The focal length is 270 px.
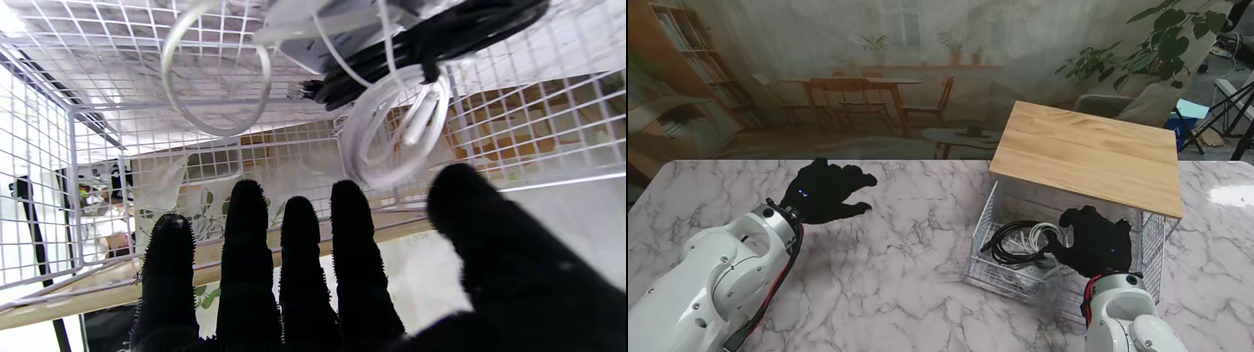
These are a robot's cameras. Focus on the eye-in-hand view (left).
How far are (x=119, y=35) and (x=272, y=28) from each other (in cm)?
13.2

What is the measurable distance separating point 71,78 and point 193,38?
0.384 feet

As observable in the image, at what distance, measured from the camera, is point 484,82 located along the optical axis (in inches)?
15.84

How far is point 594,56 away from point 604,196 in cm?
45.6

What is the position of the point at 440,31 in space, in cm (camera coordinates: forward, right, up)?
(11.8, 6.0, 6.6)

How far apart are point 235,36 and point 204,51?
3.2cm

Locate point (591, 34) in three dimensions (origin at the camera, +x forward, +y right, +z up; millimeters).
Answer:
(321, 352, 178)

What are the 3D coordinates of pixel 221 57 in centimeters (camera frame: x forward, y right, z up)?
(23.5, -7.5, 10.7)

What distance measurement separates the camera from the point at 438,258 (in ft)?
2.065

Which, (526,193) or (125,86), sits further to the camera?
(526,193)

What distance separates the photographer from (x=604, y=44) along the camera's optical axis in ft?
1.173

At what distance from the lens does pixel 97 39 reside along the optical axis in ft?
0.617

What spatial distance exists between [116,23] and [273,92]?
0.587 feet

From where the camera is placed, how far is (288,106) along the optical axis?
0.392 m

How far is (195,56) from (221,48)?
0.081 ft

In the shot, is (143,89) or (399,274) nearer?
(143,89)

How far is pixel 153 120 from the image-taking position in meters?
0.341

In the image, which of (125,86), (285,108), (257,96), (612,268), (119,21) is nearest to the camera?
(119,21)

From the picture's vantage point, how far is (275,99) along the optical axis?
13.86 inches

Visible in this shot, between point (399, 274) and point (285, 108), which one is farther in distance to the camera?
point (399, 274)

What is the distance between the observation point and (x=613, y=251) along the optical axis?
0.605 metres

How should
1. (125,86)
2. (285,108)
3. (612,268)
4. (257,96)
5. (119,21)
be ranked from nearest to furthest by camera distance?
(119,21) → (125,86) → (257,96) → (285,108) → (612,268)

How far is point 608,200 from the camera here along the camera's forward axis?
64.1 centimetres
